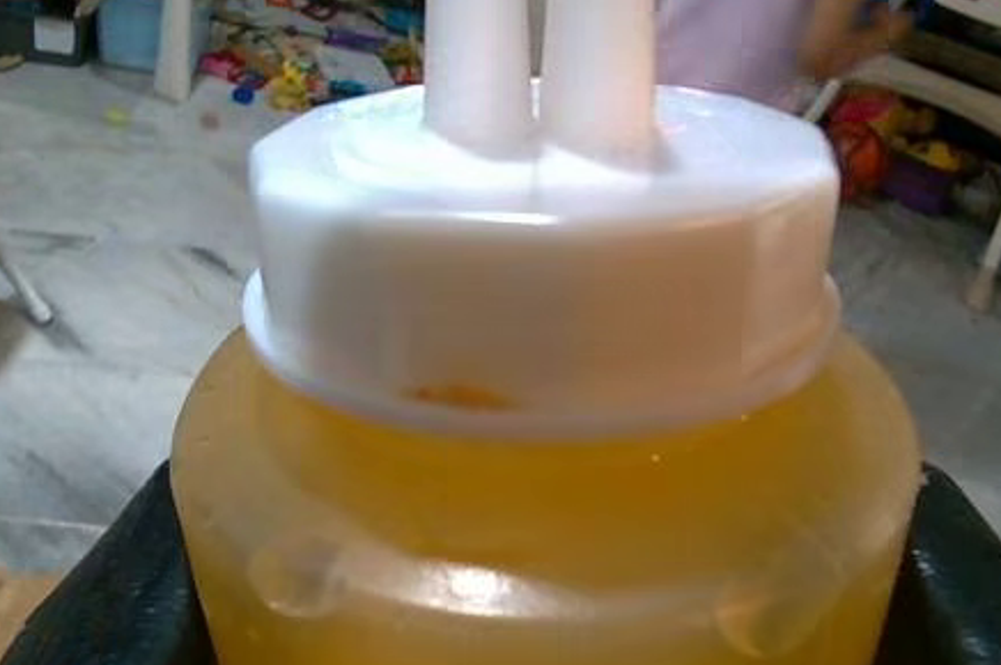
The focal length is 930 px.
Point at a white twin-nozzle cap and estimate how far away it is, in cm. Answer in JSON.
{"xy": [588, 253], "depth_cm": 6.0}
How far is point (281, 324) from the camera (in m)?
0.062
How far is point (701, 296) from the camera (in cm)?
6.2
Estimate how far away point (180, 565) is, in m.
0.064
